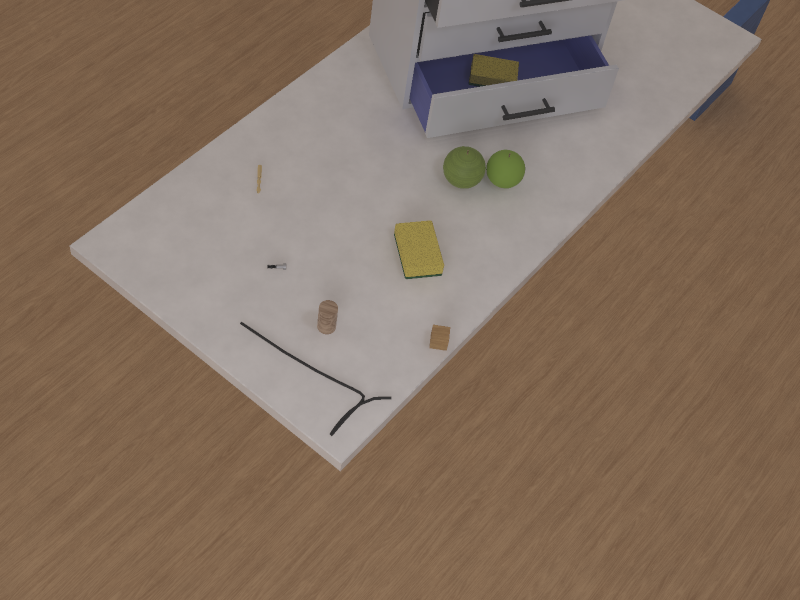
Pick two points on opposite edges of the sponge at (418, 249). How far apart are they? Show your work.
Actual size ≈ 7.9 cm
Endpoints: (399, 254), (438, 244)
Size in the image = √((438 − 399)² + (254 − 244)²) = 40 px
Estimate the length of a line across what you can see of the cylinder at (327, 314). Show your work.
Actual size ≈ 6.1 cm
Endpoints: (326, 333), (329, 300)
Size in the image = √((329 − 326)² + (333 − 300)²) = 33 px
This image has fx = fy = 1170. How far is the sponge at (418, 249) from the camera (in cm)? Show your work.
Distance = focal length × actual size ÷ size in the image = 1170 × 7.9 ÷ 40 = 231.1 cm
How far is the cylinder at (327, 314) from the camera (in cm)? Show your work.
Distance = focal length × actual size ÷ size in the image = 1170 × 6.1 ÷ 33 = 216.3 cm
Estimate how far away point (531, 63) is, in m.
2.520
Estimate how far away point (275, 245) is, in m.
2.179
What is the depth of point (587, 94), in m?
2.413
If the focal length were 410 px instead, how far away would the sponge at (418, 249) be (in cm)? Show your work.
Distance = focal length × actual size ÷ size in the image = 410 × 7.9 ÷ 40 = 81.0 cm
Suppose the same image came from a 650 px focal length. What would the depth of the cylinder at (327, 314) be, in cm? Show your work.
Distance = focal length × actual size ÷ size in the image = 650 × 6.1 ÷ 33 = 120.2 cm
